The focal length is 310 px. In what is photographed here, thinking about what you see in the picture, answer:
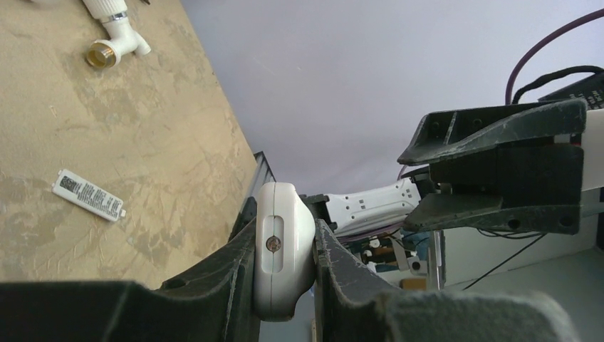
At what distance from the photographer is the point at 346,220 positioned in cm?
50.7

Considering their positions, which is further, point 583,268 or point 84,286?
point 583,268

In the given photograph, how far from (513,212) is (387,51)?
563mm

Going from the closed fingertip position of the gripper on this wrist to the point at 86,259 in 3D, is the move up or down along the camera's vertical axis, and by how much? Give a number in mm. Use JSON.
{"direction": "down", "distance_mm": 44}

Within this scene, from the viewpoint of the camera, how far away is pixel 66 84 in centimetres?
27.4

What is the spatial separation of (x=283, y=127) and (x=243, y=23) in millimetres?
247

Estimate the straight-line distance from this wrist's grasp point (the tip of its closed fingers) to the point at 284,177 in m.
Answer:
0.68

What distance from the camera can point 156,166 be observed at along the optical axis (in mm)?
362

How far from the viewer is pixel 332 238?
0.374 feet

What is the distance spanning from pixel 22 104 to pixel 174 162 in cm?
18.1

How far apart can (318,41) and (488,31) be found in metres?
0.38

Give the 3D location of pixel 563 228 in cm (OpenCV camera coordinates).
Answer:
(17.8, 3.8, 21.0)

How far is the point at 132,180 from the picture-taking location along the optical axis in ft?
1.04

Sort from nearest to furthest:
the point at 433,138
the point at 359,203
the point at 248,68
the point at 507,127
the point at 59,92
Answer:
1. the point at 507,127
2. the point at 433,138
3. the point at 59,92
4. the point at 359,203
5. the point at 248,68

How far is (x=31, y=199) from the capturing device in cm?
21.5

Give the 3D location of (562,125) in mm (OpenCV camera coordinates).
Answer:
(167, -31, 197)

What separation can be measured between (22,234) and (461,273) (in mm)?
3250

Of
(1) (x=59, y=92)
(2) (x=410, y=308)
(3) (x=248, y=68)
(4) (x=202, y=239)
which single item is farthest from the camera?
(3) (x=248, y=68)

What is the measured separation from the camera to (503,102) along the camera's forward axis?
741 millimetres

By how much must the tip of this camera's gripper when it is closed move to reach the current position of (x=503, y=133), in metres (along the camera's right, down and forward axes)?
(0.139, -0.051, 0.053)

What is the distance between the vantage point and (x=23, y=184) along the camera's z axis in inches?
8.35

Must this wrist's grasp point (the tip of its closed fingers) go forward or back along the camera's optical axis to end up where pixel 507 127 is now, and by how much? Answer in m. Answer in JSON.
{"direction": "forward", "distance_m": 0.053}

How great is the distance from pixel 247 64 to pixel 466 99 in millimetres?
530

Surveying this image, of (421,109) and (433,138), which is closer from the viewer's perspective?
(433,138)

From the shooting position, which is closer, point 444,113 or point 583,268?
point 444,113

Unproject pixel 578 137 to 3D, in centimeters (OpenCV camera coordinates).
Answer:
(18.5, -2.4, 20.6)

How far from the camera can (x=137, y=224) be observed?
11.96 inches
